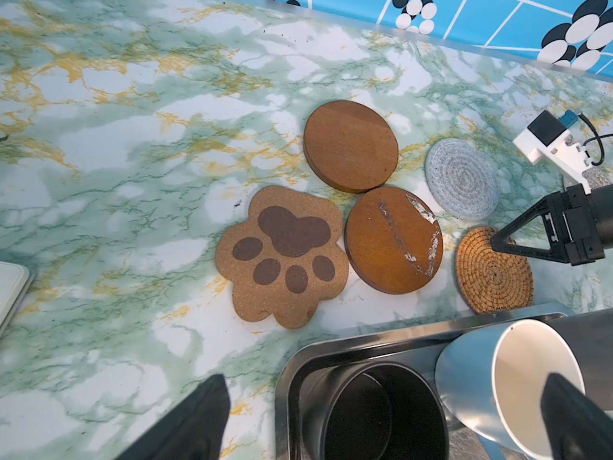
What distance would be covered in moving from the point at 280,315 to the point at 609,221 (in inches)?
11.96

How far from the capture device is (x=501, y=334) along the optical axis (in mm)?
209

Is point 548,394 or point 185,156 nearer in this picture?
point 548,394

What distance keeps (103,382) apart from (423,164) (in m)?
0.346

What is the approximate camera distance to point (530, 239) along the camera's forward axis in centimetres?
36.1

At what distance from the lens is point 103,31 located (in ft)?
1.205

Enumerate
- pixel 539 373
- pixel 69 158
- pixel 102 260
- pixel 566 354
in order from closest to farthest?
pixel 566 354, pixel 539 373, pixel 102 260, pixel 69 158

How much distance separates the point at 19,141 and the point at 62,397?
0.194 metres

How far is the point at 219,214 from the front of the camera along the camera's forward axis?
322 mm

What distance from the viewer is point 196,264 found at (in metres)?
0.306

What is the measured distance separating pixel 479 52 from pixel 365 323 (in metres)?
0.443

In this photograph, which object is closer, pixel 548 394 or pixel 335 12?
pixel 548 394

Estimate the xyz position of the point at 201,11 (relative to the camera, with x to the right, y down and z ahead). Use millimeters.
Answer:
(-117, -238, 395)

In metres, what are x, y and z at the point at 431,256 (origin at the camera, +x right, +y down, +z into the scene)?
(0.134, 0.027, 0.325)

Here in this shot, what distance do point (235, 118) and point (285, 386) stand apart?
247mm

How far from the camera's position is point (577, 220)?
0.787 feet

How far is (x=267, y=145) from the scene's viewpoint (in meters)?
0.352

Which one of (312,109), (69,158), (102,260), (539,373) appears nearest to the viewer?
(539,373)

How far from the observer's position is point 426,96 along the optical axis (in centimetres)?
40.9

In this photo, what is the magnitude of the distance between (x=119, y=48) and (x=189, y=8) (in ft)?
0.293

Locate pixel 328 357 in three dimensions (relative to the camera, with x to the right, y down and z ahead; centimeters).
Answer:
(2.2, 10.1, 28.5)

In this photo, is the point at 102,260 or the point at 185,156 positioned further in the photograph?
the point at 185,156

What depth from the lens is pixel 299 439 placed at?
269 mm
